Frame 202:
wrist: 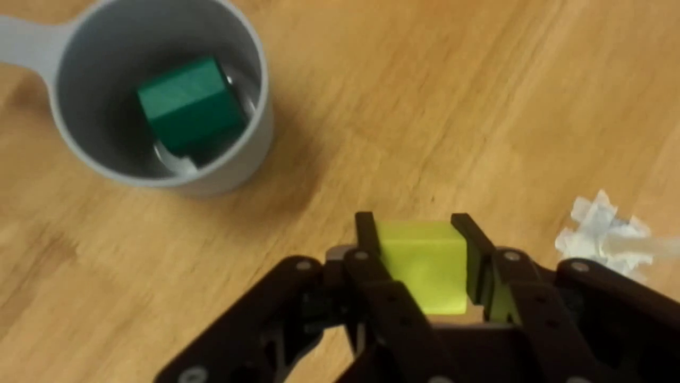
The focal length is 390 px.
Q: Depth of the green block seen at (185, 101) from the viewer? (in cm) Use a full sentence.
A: The distance between the lens and the green block seen at (185, 101) is 17.5 centimetres.
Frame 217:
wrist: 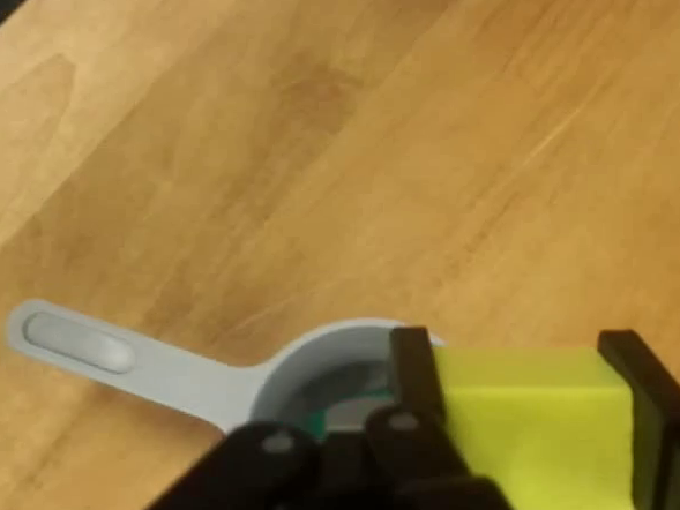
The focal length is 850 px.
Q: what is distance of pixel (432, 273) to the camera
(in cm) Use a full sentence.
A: In this image, the depth of pixel (432, 273) is roughly 34.6 centimetres.
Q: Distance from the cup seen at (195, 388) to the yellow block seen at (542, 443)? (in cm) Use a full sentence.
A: The distance of the yellow block seen at (542, 443) from the cup seen at (195, 388) is about 15.1 centimetres.
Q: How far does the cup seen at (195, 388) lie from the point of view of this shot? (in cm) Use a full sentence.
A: The range from the camera to the cup seen at (195, 388) is 27.3 centimetres.
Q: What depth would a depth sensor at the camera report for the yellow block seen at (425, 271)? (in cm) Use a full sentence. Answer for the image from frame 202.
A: The yellow block seen at (425, 271) lies at roughly 14.6 centimetres from the camera.
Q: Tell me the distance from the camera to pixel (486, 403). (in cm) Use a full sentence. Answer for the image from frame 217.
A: Pixel (486, 403) lies at roughly 14.9 centimetres from the camera.
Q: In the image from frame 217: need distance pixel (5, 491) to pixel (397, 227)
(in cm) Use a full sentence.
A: A string stretched from pixel (5, 491) to pixel (397, 227) would measure 18.4 centimetres.
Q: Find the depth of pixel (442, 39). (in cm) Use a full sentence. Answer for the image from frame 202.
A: The z-distance from the camera to pixel (442, 39) is 22.5 centimetres.
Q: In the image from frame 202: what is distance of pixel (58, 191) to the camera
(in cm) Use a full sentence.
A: The distance from the camera to pixel (58, 191) comes out to 20.7 centimetres.
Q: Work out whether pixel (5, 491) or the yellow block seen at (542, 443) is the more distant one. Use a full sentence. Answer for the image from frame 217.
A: Of pixel (5, 491) and the yellow block seen at (542, 443), the one with the larger depth is pixel (5, 491).
